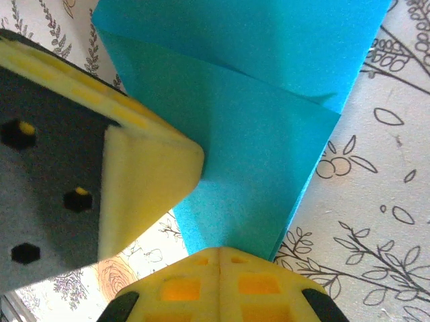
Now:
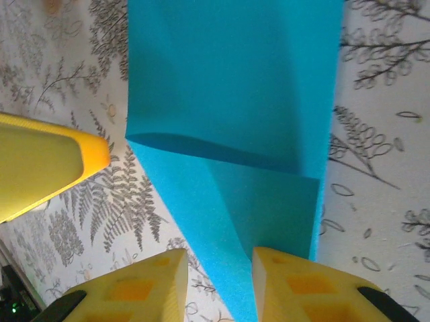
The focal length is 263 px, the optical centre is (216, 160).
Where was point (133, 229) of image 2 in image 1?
hidden
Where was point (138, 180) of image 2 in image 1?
hidden
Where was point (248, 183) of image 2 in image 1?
[255, 101]
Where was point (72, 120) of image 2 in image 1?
[15, 13]
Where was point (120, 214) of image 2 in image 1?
hidden
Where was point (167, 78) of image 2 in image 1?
out of view
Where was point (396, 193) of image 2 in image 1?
out of view
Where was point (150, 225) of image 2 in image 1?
hidden
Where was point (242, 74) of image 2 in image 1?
out of view
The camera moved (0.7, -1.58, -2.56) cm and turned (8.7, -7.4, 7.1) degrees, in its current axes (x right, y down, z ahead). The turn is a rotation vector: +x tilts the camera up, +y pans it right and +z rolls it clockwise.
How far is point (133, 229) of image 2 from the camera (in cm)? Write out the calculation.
Same point in image 1: hidden, so can't triangulate
Estimated depth ~ 16.1 cm
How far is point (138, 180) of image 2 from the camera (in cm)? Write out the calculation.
Same point in image 1: hidden, so can't triangulate
Estimated depth ~ 15.0 cm
